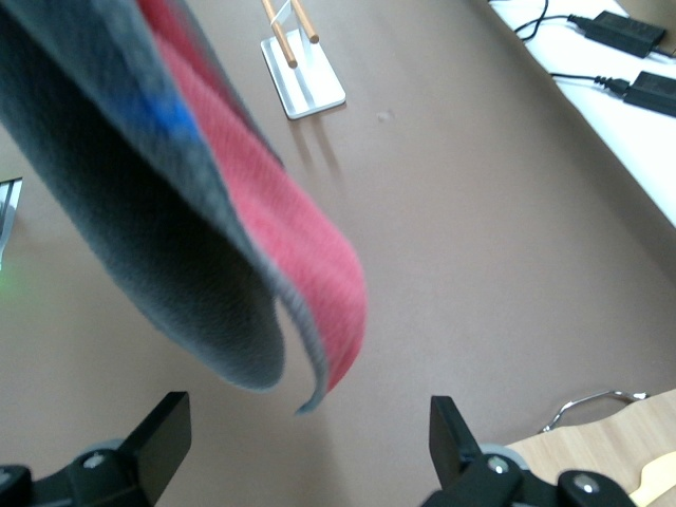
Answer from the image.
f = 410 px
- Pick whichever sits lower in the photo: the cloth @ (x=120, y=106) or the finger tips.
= The finger tips.
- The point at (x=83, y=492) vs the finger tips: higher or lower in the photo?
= Lower.
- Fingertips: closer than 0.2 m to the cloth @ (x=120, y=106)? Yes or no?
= Yes.
